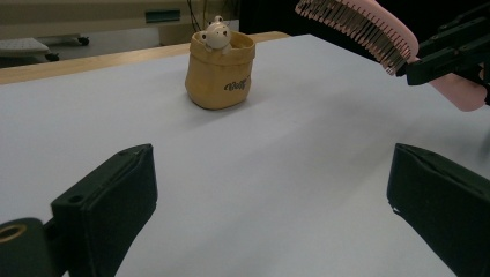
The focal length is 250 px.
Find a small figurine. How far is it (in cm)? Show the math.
Pixel: (215, 36)
Endpoints: (205, 44), (229, 29)
Span in pixels = sqrt((229 - 205)^2 + (44 - 29)^2) = 28 px
True span: about 3.0 cm
Depth = focal length * true span / span in pixels = 250 * 3.0 / 28 = 26.8 cm
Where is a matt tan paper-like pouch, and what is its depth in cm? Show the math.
Pixel: (220, 72)
Endpoints: (214, 109), (226, 24)
Span in pixels = sqrt((226 - 214)^2 + (109 - 24)^2) = 86 px
True span: about 9.7 cm
Depth = focal length * true span / span in pixels = 250 * 9.7 / 86 = 28.2 cm
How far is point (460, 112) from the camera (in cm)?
41.3
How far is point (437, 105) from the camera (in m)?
0.423
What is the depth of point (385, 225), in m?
0.215
